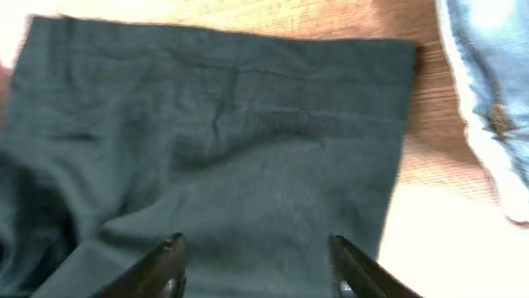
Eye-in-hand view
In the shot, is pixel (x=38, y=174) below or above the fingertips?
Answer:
above
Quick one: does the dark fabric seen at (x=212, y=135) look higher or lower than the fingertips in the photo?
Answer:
higher
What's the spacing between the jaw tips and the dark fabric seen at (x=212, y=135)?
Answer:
10.0 cm
